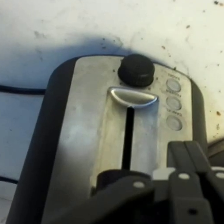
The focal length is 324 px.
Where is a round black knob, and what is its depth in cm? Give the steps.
Pixel: (136, 70)
Opposite edges: (119, 68), (154, 73)
Span in the image = sqrt((154 - 119)^2 + (73 - 68)^2) = 35 px
Physical span: about 2.6 cm
Distance = focal length * physical span / span in the image = 324 * 2.6 / 35 = 24.1 cm
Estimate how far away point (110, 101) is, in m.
0.231
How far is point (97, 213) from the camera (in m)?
0.099
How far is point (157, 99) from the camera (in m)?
0.238
